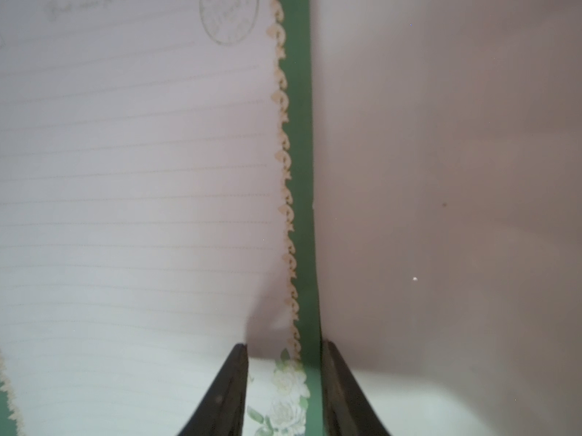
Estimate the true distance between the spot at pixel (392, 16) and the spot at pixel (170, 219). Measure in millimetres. approx 91 millimetres
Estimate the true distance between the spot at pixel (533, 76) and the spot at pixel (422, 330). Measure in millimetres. approx 75 millimetres
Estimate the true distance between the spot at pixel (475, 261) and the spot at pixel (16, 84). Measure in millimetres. approx 167 millimetres
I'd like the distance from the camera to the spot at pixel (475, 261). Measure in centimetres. Somewhere near 7.6 centimetres.
